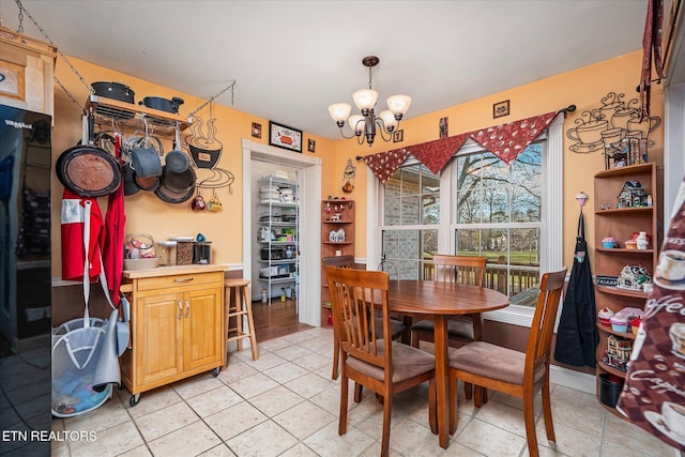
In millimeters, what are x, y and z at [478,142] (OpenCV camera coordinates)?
(1285, -806, 2873)

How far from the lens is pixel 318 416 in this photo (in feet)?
6.60

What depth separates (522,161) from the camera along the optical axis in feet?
9.23

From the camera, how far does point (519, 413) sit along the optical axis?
204 centimetres

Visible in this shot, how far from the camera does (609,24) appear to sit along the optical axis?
192 centimetres

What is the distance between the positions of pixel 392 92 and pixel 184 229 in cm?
233

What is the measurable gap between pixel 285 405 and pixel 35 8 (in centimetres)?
292

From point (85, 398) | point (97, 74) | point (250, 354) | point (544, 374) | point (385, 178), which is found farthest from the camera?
point (385, 178)

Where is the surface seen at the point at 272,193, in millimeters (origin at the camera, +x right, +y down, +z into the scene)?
(-1189, -599, 5176)

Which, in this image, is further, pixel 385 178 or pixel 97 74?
pixel 385 178

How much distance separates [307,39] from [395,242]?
2365 millimetres

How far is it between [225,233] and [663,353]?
3194 mm

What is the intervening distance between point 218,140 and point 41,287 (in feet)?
6.54

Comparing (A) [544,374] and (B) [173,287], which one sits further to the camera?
(B) [173,287]

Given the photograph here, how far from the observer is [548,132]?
8.49 feet

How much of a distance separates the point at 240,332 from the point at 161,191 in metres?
1.51

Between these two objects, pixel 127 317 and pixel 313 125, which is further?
pixel 313 125

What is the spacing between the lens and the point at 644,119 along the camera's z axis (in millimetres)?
2137

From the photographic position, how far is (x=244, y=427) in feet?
6.26

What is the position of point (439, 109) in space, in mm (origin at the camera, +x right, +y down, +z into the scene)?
(1028, -1261, 3240)

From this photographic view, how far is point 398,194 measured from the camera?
3732 mm

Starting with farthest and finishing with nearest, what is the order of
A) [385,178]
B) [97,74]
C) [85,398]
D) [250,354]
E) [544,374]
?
[385,178], [250,354], [97,74], [85,398], [544,374]

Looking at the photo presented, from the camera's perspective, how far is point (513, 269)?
2818 mm
